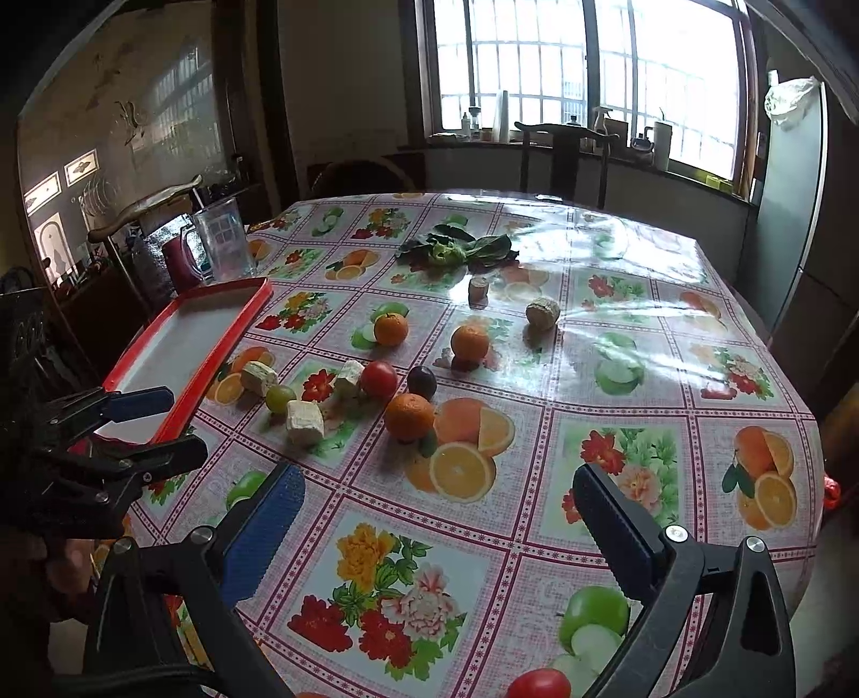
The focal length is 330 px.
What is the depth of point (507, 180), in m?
1.392
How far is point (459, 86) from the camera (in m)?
1.300
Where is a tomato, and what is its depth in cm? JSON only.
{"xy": [380, 379], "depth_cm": 26.4}
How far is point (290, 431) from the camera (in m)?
0.225
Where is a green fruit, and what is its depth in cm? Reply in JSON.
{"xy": [604, 606], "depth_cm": 13.8}
